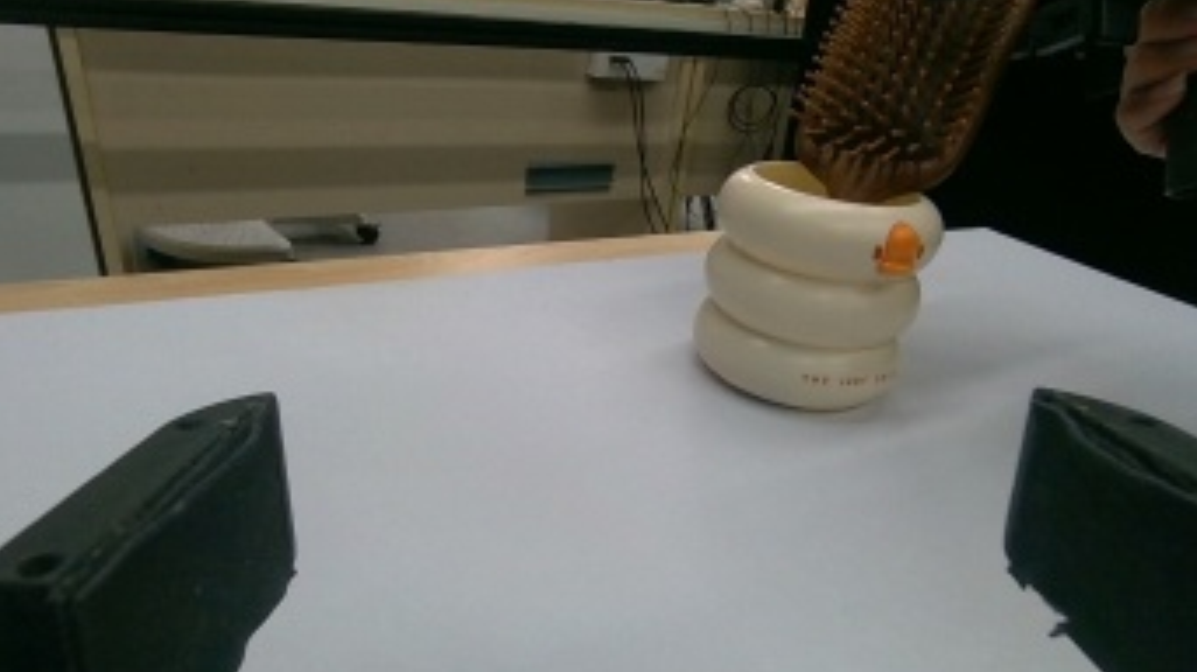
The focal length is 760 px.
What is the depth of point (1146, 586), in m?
0.073
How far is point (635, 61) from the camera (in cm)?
154.9
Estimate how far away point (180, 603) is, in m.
0.069
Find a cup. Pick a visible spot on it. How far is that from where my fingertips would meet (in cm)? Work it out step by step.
Where the fingertips would meet: pixel (633, 425), depth ≈ 11.4 cm
Cup: pixel (810, 285), depth ≈ 33.2 cm
Forward = object depth − fingertip depth = 33.2 − 11.4 = 21.8 cm
Right of the fingertips ≈ 9.6 cm
Down from the fingertips ≈ -4.7 cm
Straight-line distance = √(forward² + right² + down²) = √(21.8² + 9.6² + (-4.7)²) = 24.3 cm
